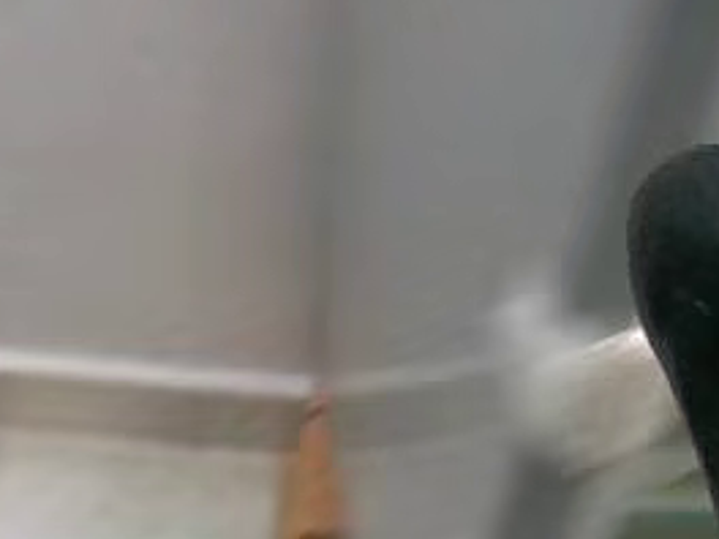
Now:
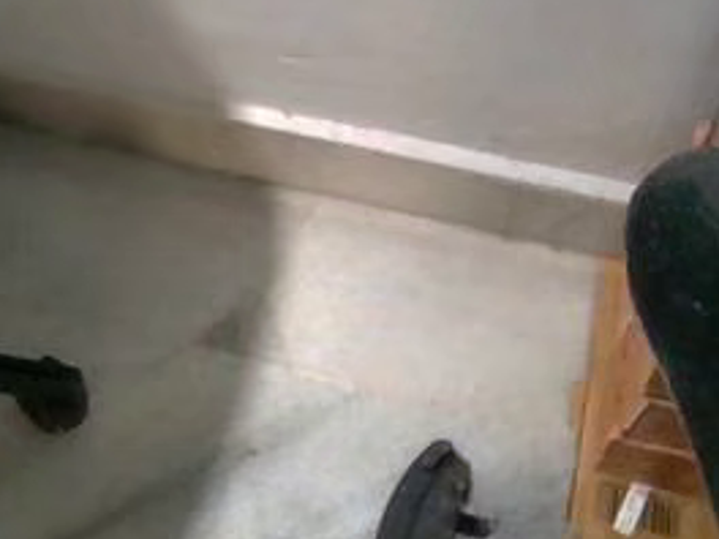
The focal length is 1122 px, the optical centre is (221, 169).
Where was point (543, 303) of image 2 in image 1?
[230, 504]
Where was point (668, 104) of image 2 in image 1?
[300, 297]
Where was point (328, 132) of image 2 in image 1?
[5, 362]
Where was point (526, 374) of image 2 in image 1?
out of view
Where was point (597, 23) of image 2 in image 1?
[218, 229]
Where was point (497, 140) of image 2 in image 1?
[161, 350]
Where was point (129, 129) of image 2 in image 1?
out of view
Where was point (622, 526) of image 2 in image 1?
out of view
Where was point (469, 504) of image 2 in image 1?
out of view
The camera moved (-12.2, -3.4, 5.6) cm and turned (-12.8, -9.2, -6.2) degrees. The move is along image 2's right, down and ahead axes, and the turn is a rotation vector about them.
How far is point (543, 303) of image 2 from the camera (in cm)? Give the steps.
Same point in image 1: (230, 504)
Lens distortion: small
With the camera's turn undone = (230, 504) rotated by (12.8, 9.2, 6.2) degrees = (386, 255)
Disparity in x = 386 - 543 = -157 px
Pixels from centre = 386 - 221 = 165 px
Depth = (focal length * move right - pixels from centre * move ahead) / disparity = (1122 * (-12.2) - 165 * 5.6) / (-157) = (-13688.4 - 924) / (-157) = -14612.4 / (-157) = 93.1 cm
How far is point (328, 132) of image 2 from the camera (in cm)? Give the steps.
Same point in image 1: (5, 362)
Lens distortion: small
With the camera's turn undone = (5, 362) rotated by (12.8, 9.2, 6.2) degrees = (184, 94)
Disparity in x = 184 - 328 = -144 px
Pixels from centre = 184 - 221 = -37 px
Depth = (focal length * move right - pixels from centre * move ahead) / disparity = (1122 * (-12.2) - (-37) * 5.6) / (-144) = (-13688.4 - (-207.2)) / (-144) = -13481.2 / (-144) = 93.6 cm
